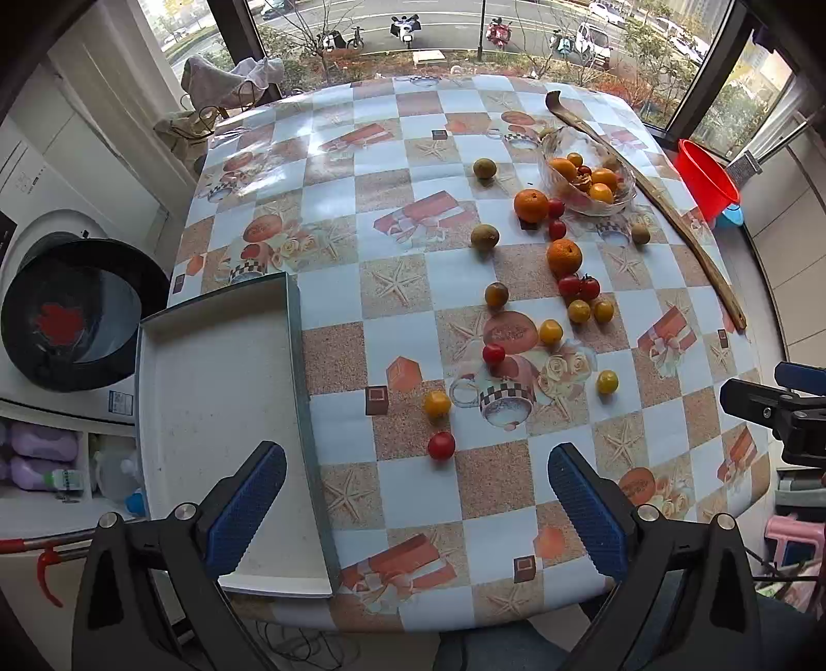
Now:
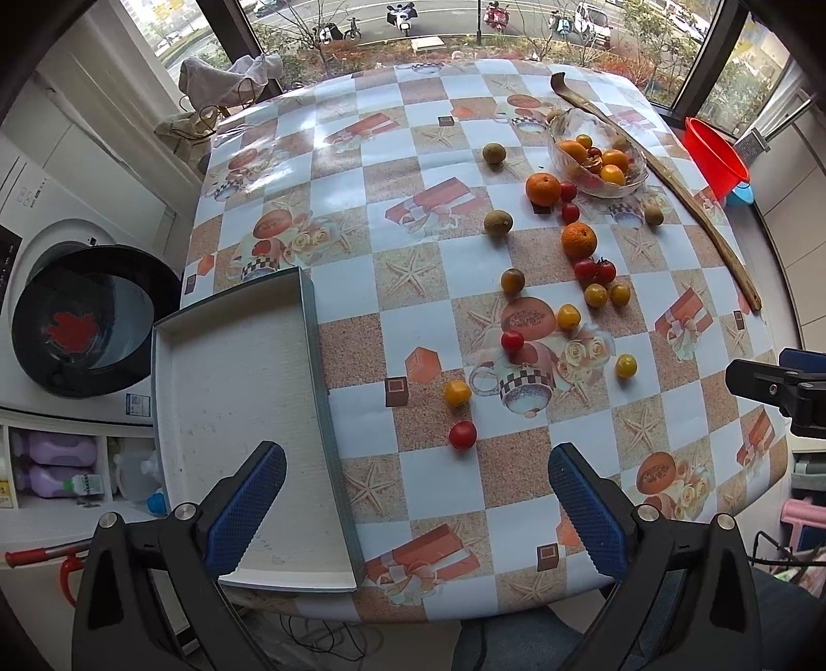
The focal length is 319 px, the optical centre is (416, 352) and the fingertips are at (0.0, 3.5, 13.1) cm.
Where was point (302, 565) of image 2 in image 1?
[279, 570]
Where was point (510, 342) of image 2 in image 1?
[491, 355]
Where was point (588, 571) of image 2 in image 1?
[567, 583]
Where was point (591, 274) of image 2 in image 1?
[575, 291]
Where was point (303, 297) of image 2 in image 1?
[288, 302]
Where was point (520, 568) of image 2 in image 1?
[497, 579]
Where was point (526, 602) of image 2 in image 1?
[504, 614]
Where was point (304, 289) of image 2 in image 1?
[290, 295]
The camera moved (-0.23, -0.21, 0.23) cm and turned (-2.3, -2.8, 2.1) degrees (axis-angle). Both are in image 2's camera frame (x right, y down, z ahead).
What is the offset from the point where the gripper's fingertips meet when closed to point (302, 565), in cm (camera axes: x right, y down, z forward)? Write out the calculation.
Same point in image 1: (279, 570)
Lens distortion: too large to triangulate
Estimated depth: about 24.0 cm
Right of the camera: about -10.8 cm
Down from the camera: about 20.2 cm
From the fingertips = (right, down, depth) - fingertips = (-10.8, 20.2, 24.0) - (0.0, 3.5, 13.1) = (-10.8, 16.7, 10.9) cm
Would closing now pinch that exact spot? no
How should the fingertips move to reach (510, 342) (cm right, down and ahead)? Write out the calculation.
Same point in image 1: (491, 355)
Lens distortion: small
Corrected for the turn = (491, 355) rotated by (2.3, 2.8, -2.1) degrees = (508, 339)
Shift in y = 339 - 342 = -3 px, too small to triangulate
Estimated depth: about 25.9 cm
Right of the camera: about 7.9 cm
Down from the camera: about -0.9 cm
From the fingertips = (right, down, depth) - fingertips = (7.9, -0.9, 25.9) - (0.0, 3.5, 13.1) = (7.9, -4.4, 12.8) cm
Would closing now pinch that exact spot? no
